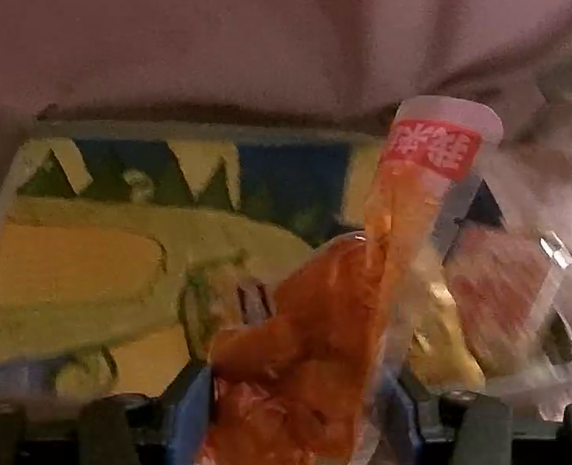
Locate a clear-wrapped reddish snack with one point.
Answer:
(506,293)

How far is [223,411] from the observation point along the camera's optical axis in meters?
0.134

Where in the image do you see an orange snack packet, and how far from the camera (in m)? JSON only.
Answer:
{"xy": [312, 339], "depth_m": 0.139}

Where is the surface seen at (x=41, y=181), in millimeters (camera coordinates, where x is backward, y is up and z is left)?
(-413, 38, 186)

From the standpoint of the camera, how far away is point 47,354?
29.5 cm

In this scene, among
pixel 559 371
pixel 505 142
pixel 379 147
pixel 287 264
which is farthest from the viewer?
pixel 505 142

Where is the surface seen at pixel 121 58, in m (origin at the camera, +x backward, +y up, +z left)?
(-0.487, 0.156, 0.148)

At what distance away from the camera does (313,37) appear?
1.625 feet

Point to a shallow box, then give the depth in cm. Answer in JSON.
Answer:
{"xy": [101, 254], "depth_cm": 36.6}

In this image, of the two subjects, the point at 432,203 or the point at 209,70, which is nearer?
the point at 432,203

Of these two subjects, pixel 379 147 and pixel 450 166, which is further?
pixel 379 147

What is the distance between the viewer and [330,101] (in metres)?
0.516

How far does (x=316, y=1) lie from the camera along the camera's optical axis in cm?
47.8

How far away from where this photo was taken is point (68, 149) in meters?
0.430

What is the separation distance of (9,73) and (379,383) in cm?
48.2

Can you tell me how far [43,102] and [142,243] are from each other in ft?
0.608

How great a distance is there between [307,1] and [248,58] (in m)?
0.072

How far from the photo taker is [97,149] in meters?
0.435

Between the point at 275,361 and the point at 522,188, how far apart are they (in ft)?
1.409

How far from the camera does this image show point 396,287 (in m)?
0.133
